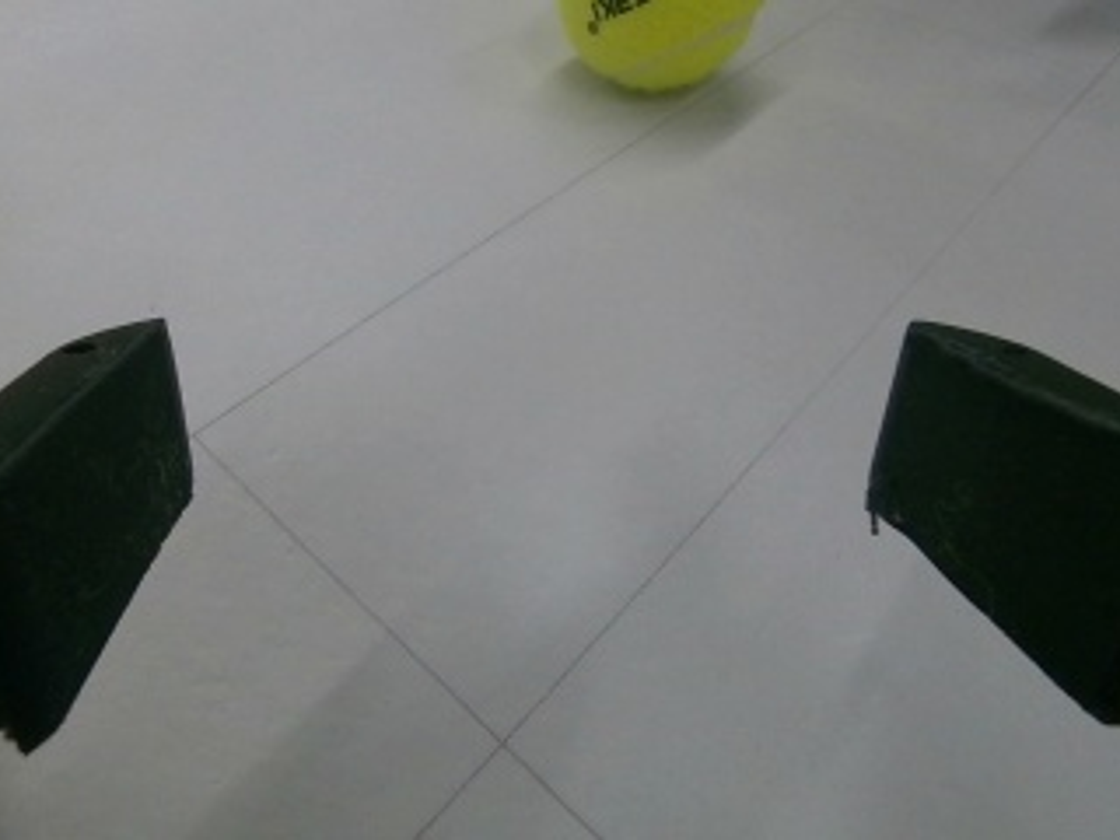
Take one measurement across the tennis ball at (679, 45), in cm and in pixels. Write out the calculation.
Physical span ≈ 5.3 cm
Edge pixels: (572, 45), (743, 45)
Span in pixels = 743 − 572 = 171 px
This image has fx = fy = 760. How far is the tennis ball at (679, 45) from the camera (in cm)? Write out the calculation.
Depth = focal length × physical span / span in pixels = 760 × 5.3 / 171 = 23.6 cm
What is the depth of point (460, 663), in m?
0.129
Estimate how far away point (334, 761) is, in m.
0.118
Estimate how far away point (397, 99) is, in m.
0.253
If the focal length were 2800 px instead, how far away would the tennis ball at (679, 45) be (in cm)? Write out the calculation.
Depth = focal length × physical span / span in pixels = 2800 × 5.3 / 171 = 86.8 cm
